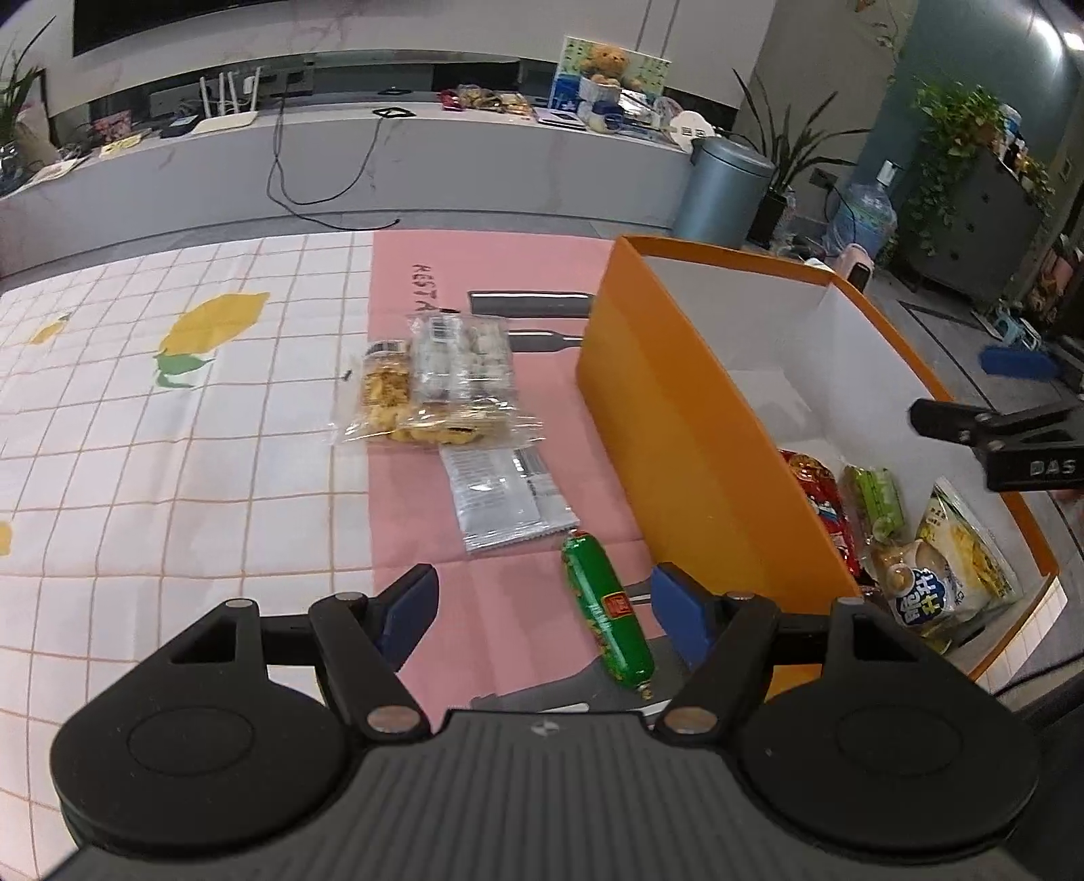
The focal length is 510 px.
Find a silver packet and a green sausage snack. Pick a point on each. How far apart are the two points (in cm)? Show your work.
Silver packet: pixel (505, 499), depth ≈ 27.0 cm
Green sausage snack: pixel (606, 615), depth ≈ 22.8 cm
Gap in the image plane ≈ 7.2 cm
Depth gap = 27.0 - 22.8 = 4.2 cm
Distance = √(gap in the image plane² + depth gap²) = √(7.2² + 4.2²) = 8.3 cm
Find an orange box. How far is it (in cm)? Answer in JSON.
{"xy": [685, 434], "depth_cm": 23.3}
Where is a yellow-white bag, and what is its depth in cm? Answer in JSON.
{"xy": [947, 575], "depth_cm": 23.2}
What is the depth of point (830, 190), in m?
1.833
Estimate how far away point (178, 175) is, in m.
0.983
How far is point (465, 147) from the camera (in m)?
1.223
